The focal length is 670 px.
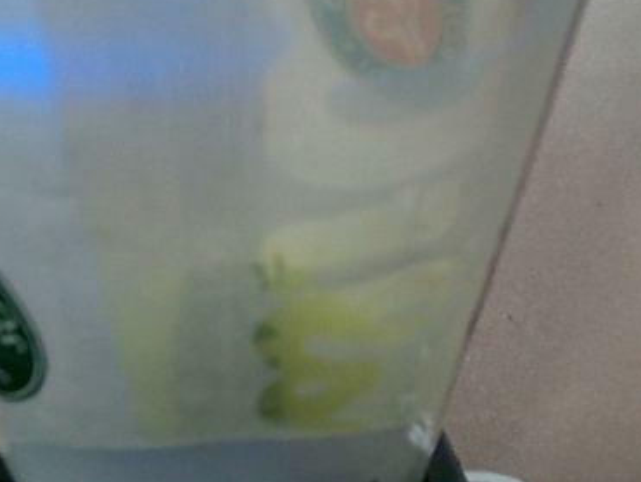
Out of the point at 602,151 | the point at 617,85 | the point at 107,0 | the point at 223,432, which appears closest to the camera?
the point at 107,0

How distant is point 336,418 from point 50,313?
0.039 m

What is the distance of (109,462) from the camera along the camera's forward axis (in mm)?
86

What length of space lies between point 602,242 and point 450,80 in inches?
6.30

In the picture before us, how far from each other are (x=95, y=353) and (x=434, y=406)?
0.054 m

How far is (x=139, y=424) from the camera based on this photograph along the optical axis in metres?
0.083

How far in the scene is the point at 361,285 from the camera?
0.276ft

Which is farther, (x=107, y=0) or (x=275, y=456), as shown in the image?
(x=275, y=456)

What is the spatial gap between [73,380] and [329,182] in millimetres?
39

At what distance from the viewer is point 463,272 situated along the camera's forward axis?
98 millimetres

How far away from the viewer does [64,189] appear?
68 millimetres

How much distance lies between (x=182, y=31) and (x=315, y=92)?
0.052ft

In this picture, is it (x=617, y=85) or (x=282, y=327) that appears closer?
(x=282, y=327)

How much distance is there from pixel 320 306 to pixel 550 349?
0.131m

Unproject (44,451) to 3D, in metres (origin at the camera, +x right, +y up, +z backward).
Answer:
(-0.037, -0.028, -0.089)

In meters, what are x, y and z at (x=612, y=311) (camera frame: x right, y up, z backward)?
(0.085, -0.021, -0.202)

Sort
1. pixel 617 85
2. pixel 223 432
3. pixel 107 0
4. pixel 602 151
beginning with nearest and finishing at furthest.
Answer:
pixel 107 0
pixel 223 432
pixel 602 151
pixel 617 85

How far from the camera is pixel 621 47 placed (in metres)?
0.302

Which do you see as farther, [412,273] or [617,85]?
[617,85]

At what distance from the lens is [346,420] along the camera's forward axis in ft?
0.296

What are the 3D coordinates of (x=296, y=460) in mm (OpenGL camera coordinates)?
(-3, -29, -90)

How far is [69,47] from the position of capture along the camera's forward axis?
6.2cm

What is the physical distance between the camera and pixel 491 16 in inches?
3.29
